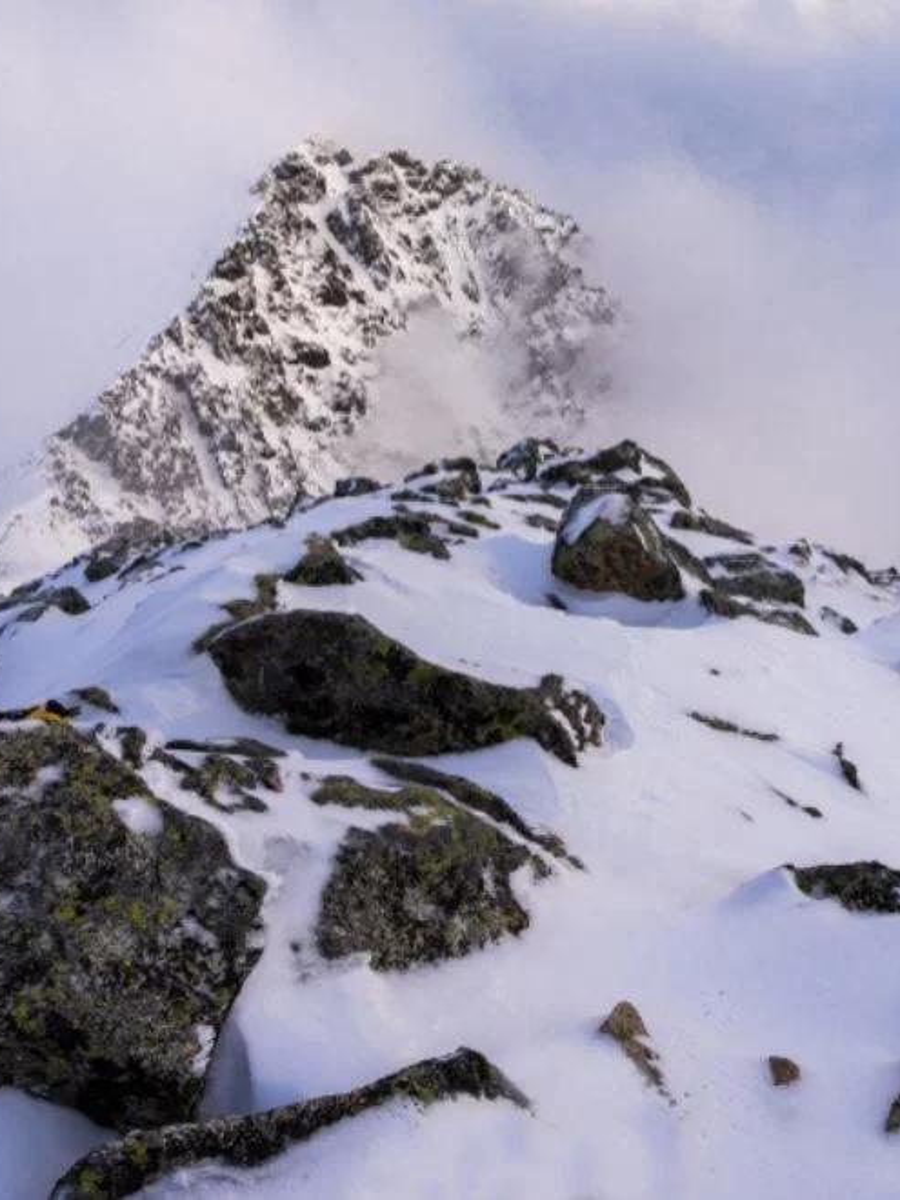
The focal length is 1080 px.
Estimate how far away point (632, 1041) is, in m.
4.352
